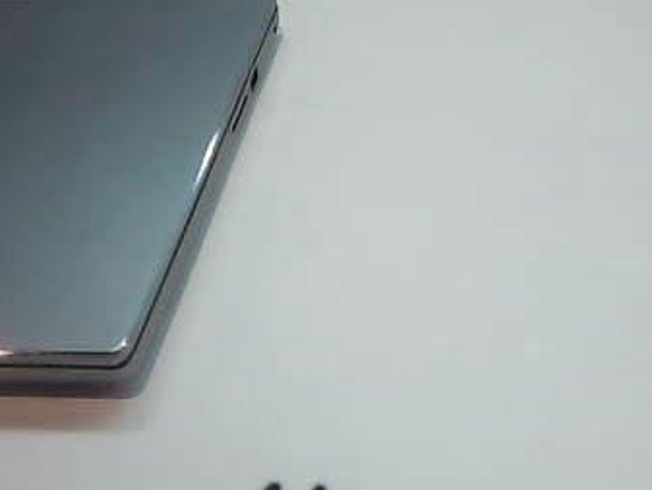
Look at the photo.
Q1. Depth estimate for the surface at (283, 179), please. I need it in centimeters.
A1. Maybe 33.8 centimeters.

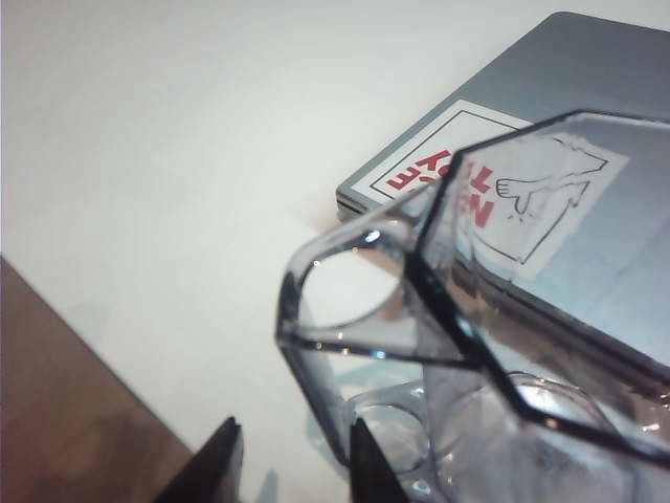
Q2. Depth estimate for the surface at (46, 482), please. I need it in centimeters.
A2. Maybe 16.3 centimeters.

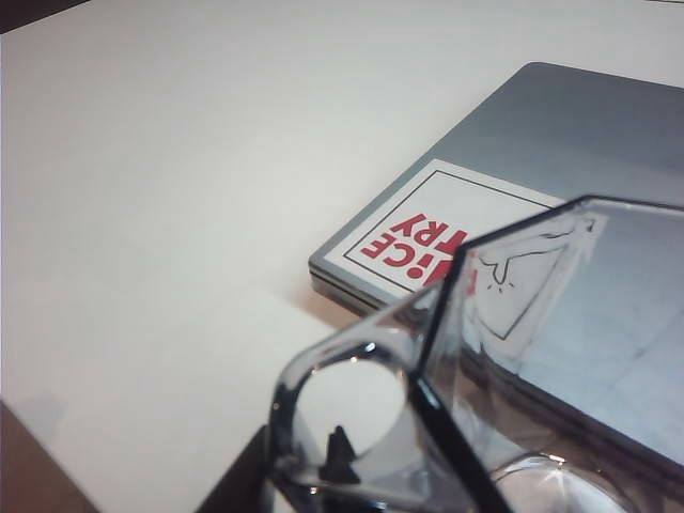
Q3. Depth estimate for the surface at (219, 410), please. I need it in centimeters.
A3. Maybe 19.0 centimeters.

